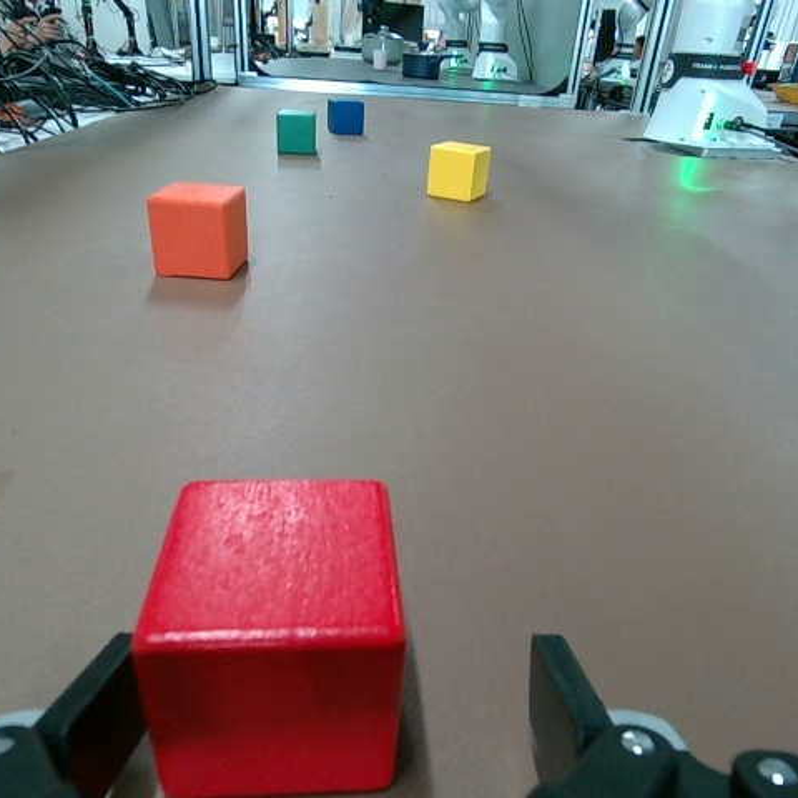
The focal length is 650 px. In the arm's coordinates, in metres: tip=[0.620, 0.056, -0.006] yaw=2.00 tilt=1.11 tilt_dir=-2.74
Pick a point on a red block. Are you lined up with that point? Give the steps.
Red block: at (271, 635)
Spot straight below the gripper: (342, 649)
Error right in the picture ≈ -0.011 m
Error up in the picture ≈ -0.029 m (as if seen from straight overhead; perspective puts the point's pixel above the landing spot)
Picture right, in the arm's axes = (cos(yaw), sin(yaw)) = (cos(2.00), sin(2.00)) = (-0.416, 0.909)
Picture up, in the arm's axes = (-sin(yaw), cos(yaw)) = (-0.909, -0.416)
Move = error right · picture right + error up · picture up = -0.011 · (-0.416, 0.909) + (-0.029) · (-0.909, -0.416) = (0.031, 0.002) m
New position = tip + move = (0.620, 0.056) + (0.031, 0.002) = (0.651, 0.058) m
Distance to move = √(0.031² + 0.002²) = 0.031 m
Lined up (within 0.02 m)? 0.031 ≥ 0.02, so no
